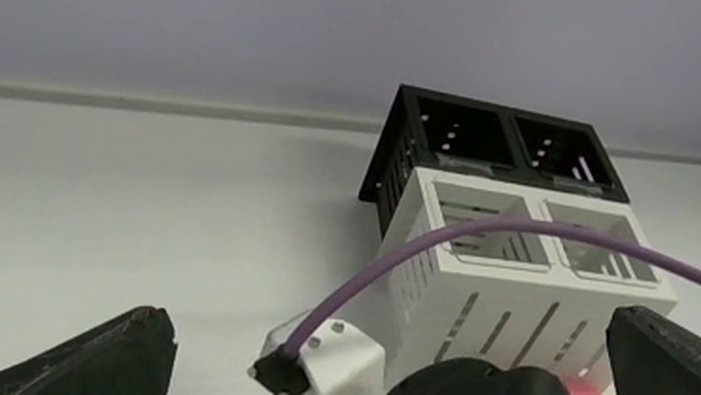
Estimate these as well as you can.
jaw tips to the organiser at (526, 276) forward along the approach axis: 208mm.
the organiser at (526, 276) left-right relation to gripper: Right.
